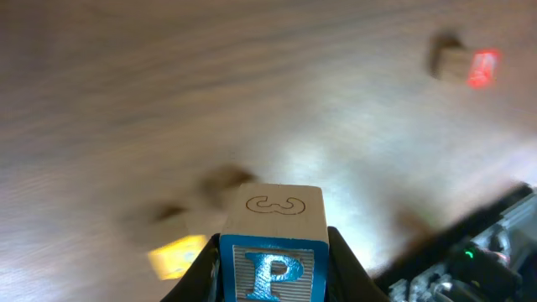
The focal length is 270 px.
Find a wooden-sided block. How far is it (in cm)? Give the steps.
Position in the image: (274, 233)
Edge pixels: (220, 242), (328, 242)
Size in the image = 328 − 220 = 108 px
Real size ≈ 2.9 cm
Distance = focal length × real size / size in the image = 270 × 2.9 / 108 = 7.2 cm
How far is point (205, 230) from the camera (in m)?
0.223
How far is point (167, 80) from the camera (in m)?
0.166
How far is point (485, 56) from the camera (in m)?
0.235
